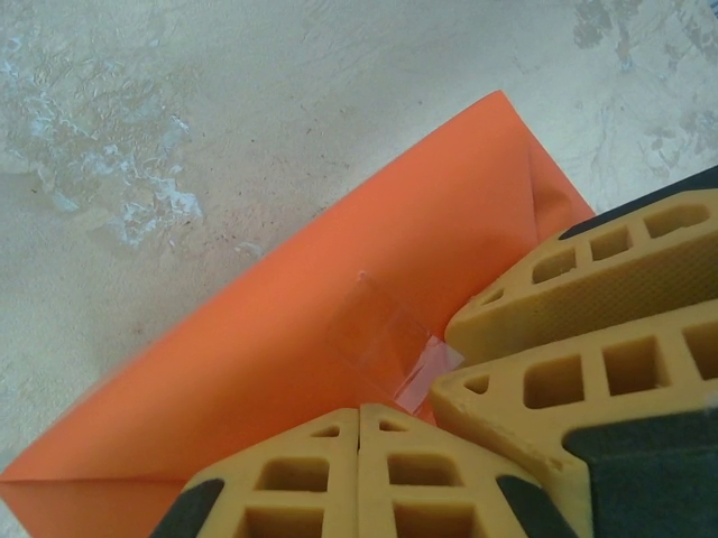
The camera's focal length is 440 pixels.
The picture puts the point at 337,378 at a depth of nine centimetres.
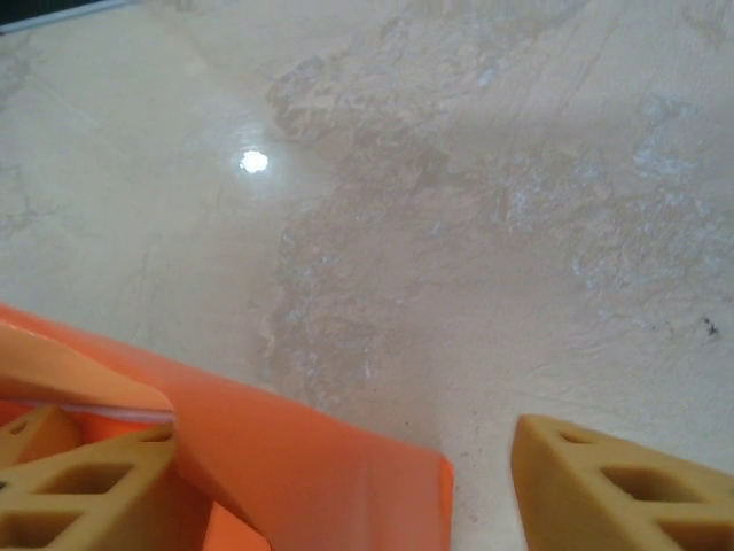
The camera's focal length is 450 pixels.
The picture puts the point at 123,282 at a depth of thirty-six centimetres.
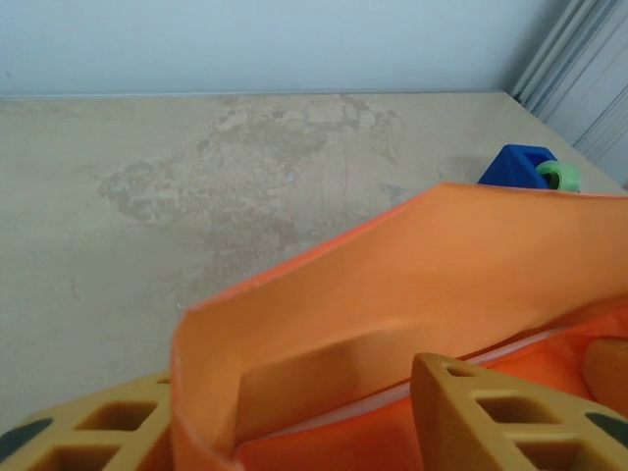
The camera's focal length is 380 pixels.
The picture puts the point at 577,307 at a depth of thirteen centimetres.
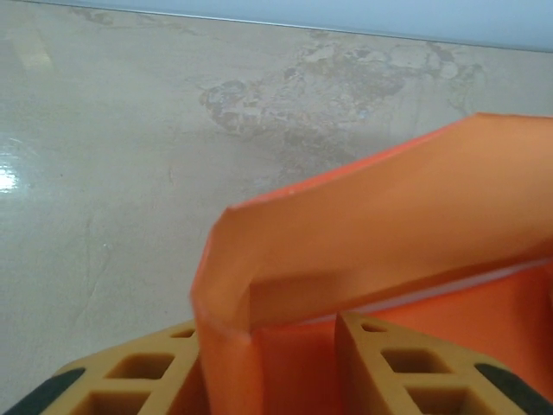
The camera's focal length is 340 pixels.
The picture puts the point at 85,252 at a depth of twenty-five centimetres.
